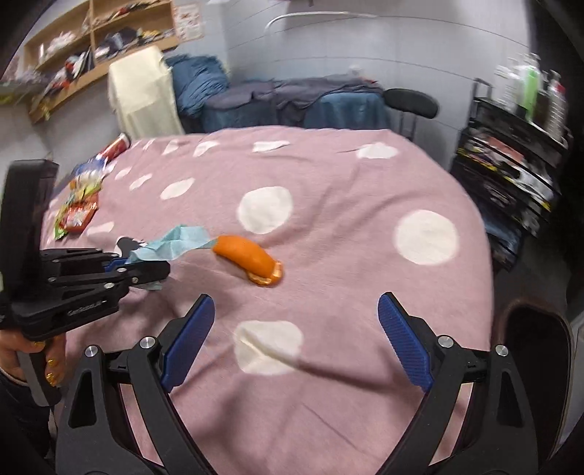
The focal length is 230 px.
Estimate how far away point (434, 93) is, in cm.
82.7
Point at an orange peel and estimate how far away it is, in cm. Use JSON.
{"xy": [248, 258], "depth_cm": 22.9}
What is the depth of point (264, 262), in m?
0.23
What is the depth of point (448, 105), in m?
0.81
